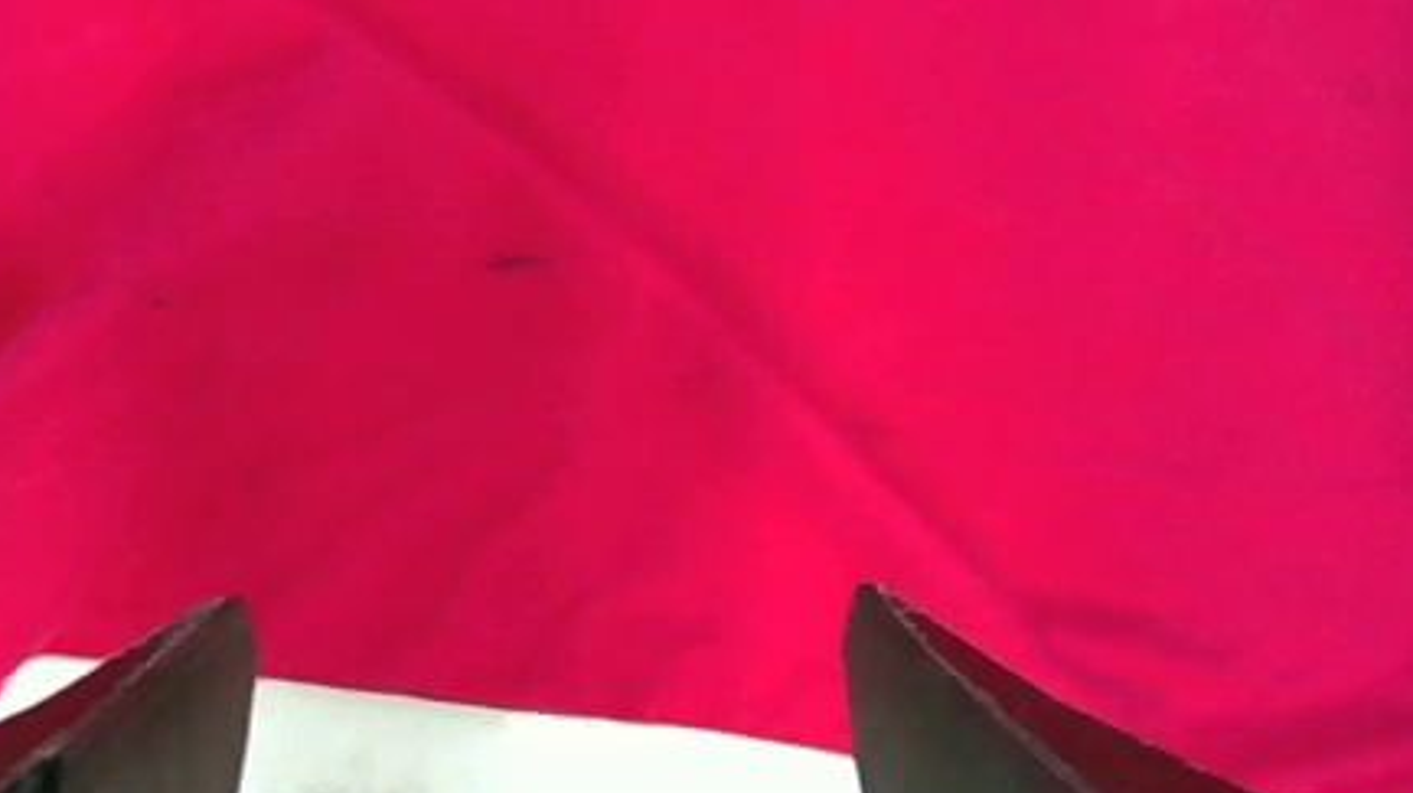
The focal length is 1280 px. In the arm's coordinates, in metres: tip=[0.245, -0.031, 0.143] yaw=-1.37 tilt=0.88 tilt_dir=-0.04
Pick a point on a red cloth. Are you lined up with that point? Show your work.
Red cloth: at (527, 187)
Going straight down, the gripper lands at: (380, 538)
Offset right in the picture ≈ 0.033 m
Offset up in the picture ≈ 0.078 m
Picture right, in the arm's axes = (cos(yaw), sin(yaw)) = (cos(-1.37), sin(-1.37)) = (0.199, -0.980)
Picture up, in the arm's axes = (-sin(yaw), cos(yaw)) = (0.980, 0.199)
Move = offset right × picture right + offset up × picture up = 0.033 × (0.199, -0.980) + 0.078 × (0.980, 0.199) = (0.083, -0.017) m
New position = tip + move = (0.245, -0.031) + (0.083, -0.017) = (0.328, -0.048) m
Distance to move = √(0.083² + (-0.017)²) = 0.085 m
Lined up (within 0.02 m)? 0.085 ≥ 0.02, so no
